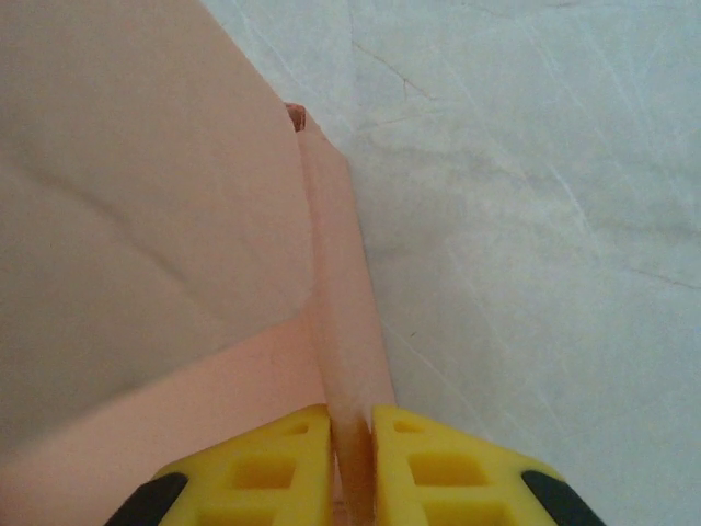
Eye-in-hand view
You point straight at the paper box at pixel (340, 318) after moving 0.1 in left and 0.8 in up.
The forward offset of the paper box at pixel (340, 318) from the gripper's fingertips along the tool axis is 0.4 in.
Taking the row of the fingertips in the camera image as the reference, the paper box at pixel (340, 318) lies above it.
